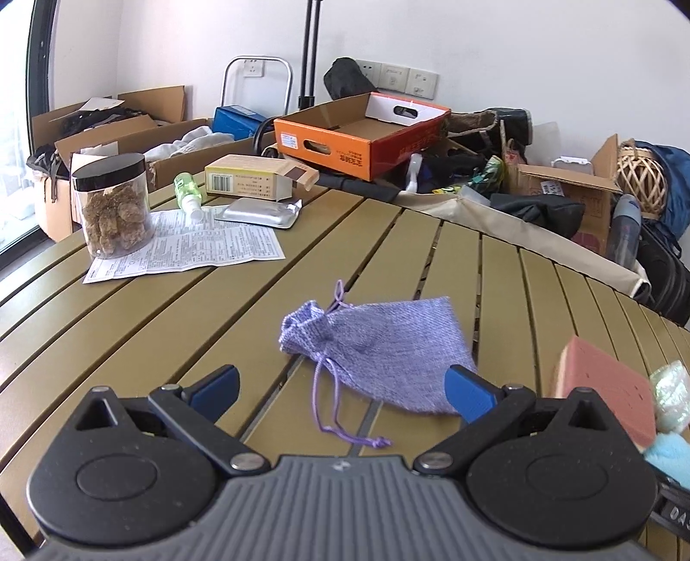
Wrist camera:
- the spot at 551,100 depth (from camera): 66.7 centimeters.
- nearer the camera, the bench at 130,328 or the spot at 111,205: The bench at 130,328.
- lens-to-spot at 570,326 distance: 28.0 centimeters.
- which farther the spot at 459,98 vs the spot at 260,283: The spot at 459,98.
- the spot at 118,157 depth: 27.5 centimeters.
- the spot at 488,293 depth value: 31.0 centimeters.
